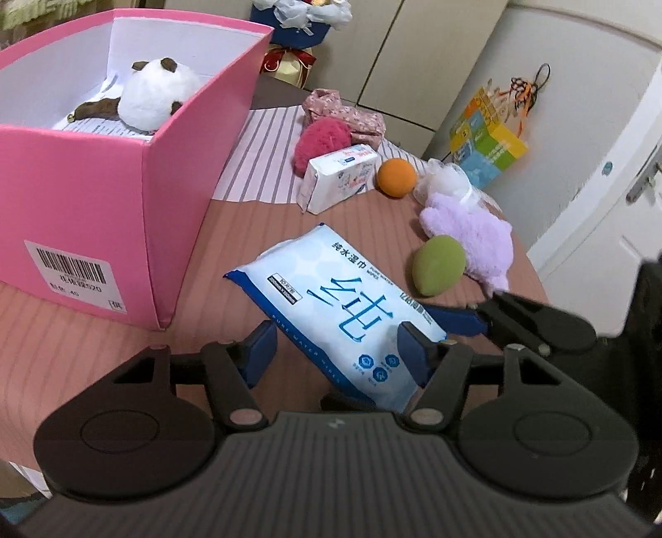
Q1. Give me the range from the camera to pixel (512, 336). Reply in plain English.
A1. That's 15 cm.

Q2. Looking at this photo, what's the depth of pixel (160, 30)? Reply in plain English.
A2. I'd say 23 cm.

Q3. Please compare pixel (350, 282) and pixel (164, 242) and say which is nearer to the camera. Reply in plain English.
A3. Pixel (164, 242).

Q4. How far back from the lens is pixel (147, 76)? Reply in plain English.
A4. Estimated at 20 cm.

Q5. Quick one: pixel (496, 159) or pixel (495, 308), which is farther out from the camera? Reply in plain English.
A5. Pixel (496, 159) sits farther back.

Q6. What is the distance between pixel (496, 159) and pixel (164, 242), measured point to point? Reply in plain English.
A6. Straight line: 79 cm.

